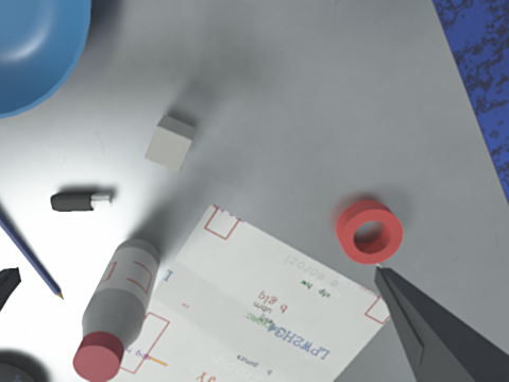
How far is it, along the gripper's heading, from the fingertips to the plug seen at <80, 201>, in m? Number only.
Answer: 0.213
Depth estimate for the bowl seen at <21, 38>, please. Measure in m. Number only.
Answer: 0.310
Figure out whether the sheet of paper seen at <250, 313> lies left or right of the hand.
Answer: right
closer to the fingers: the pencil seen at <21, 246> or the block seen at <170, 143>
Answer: block
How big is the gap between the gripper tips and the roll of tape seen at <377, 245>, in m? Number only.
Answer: 0.283
